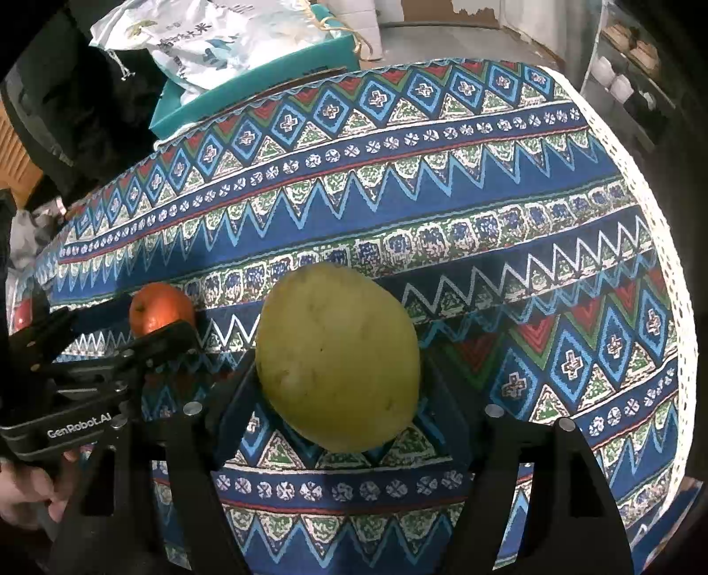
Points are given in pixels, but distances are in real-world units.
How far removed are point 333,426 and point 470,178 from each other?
15.6cm

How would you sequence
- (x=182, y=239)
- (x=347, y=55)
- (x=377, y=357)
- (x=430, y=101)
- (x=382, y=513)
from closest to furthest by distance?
(x=377, y=357) < (x=382, y=513) < (x=430, y=101) < (x=182, y=239) < (x=347, y=55)

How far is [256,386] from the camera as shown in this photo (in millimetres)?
96

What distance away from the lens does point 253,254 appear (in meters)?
0.17

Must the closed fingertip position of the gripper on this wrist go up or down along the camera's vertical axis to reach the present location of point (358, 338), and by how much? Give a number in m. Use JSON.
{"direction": "up", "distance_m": 0.021}

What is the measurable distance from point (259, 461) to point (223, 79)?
0.51m

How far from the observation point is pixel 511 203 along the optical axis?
0.449 feet

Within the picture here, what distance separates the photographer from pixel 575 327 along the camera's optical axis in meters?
0.11

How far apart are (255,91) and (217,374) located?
1.262 ft

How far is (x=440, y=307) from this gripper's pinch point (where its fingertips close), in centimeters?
5.6

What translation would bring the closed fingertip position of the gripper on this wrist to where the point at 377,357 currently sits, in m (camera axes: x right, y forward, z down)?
(0.010, -0.049, -0.015)

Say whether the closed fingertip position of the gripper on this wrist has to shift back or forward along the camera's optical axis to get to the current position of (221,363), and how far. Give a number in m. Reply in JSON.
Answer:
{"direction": "forward", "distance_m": 0.025}

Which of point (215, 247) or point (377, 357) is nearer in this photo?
point (377, 357)

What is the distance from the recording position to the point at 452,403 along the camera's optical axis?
73 millimetres

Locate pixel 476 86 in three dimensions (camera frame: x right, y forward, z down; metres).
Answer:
(0.105, 0.153, -0.157)

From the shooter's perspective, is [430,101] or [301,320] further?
[430,101]

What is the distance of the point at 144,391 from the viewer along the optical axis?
6.21 inches

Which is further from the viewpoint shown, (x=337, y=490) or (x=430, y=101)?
(x=430, y=101)

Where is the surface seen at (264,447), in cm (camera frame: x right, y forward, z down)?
(-4.4, 12.9, 9.1)

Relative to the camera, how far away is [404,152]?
6.47 inches

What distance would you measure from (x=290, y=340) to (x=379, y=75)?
0.687 feet

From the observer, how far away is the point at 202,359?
0.16m

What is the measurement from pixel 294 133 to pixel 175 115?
0.29 m

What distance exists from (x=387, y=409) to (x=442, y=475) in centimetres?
6.8

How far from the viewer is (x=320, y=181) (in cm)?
17.3

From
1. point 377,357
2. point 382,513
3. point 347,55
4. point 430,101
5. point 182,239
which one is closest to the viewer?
point 377,357

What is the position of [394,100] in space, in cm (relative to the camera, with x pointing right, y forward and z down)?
(3.8, 16.6, -13.8)
